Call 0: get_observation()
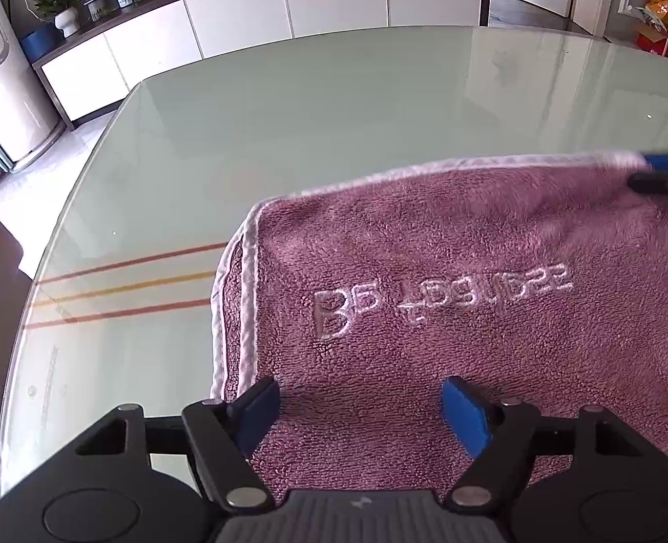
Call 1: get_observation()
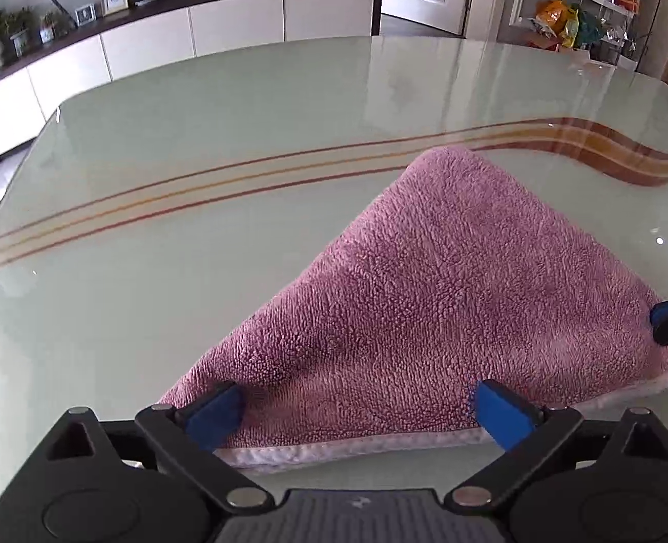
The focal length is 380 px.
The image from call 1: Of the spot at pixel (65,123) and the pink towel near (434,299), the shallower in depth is the pink towel near (434,299).
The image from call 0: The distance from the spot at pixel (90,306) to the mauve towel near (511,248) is 242 millimetres.
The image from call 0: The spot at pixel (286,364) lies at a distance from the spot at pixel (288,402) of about 17 millimetres.
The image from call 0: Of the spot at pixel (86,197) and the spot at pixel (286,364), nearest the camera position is the spot at pixel (286,364).
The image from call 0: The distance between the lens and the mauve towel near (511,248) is 179 millimetres.
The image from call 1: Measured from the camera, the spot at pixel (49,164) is 314 millimetres away.
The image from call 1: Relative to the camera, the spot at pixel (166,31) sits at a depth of 1167 millimetres.
